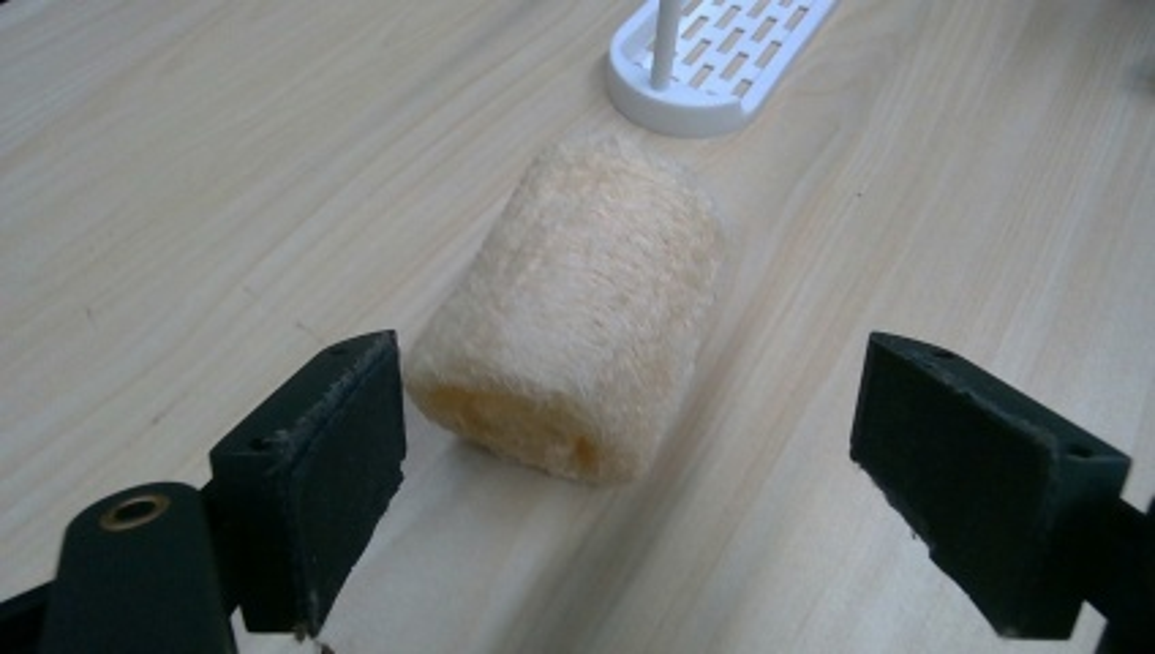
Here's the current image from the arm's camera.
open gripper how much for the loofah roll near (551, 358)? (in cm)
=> About 5.9 centimeters, judging by the image.
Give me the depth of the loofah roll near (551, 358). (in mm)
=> Somewhere near 118 millimeters.
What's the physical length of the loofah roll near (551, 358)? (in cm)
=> Best guess, 8.3 centimeters.
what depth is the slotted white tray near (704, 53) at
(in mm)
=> Estimated at 260 millimeters.
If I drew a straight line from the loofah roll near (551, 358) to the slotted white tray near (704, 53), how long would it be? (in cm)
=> Around 20.0 centimeters, point to point.
